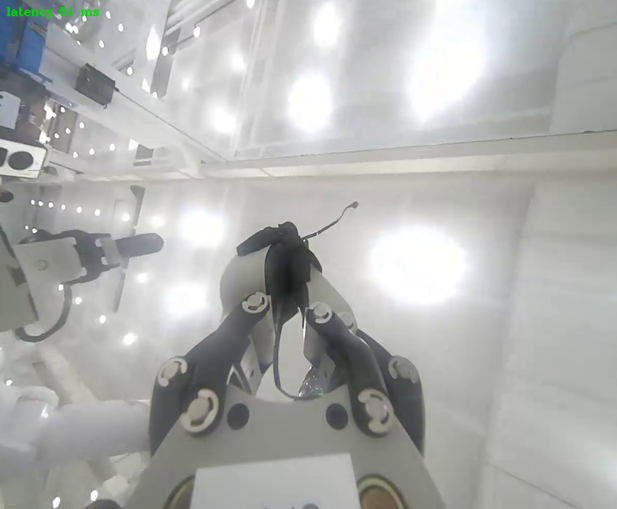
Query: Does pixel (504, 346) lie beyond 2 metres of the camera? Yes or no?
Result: Yes.
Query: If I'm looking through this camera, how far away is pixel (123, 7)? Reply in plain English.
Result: The depth is 4.14 metres.
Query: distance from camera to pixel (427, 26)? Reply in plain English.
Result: 4.13 metres, roughly.
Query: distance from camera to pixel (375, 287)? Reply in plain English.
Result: It's roughly 5.16 metres from the lens.
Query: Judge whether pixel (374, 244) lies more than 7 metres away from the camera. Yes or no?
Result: No.
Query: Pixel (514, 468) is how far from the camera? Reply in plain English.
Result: I'd estimate 4.53 metres.
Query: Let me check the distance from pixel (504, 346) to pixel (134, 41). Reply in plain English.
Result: Around 9.61 metres, point to point.
